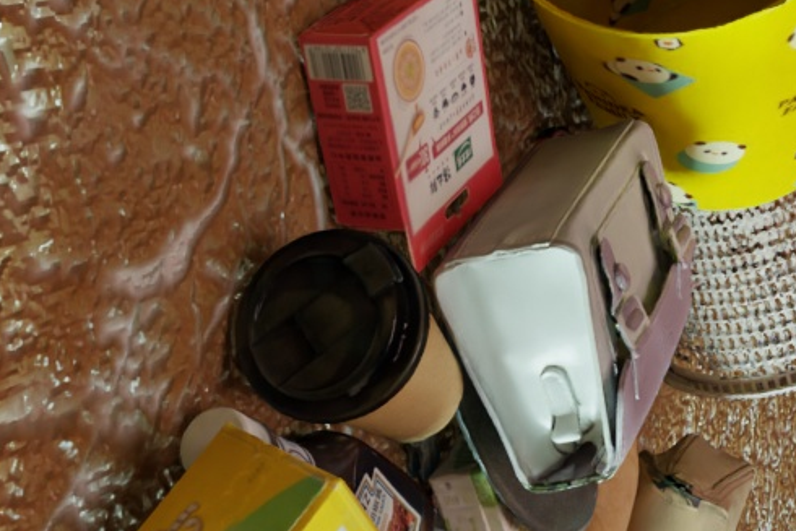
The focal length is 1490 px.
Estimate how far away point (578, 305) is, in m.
0.798
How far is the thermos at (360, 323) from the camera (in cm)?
72.9
